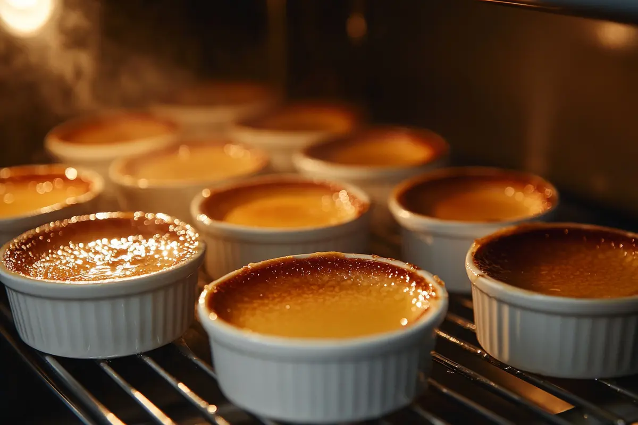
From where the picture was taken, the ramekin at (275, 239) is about 23.4 inches away.
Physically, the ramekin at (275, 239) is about 3.3 inches in length.
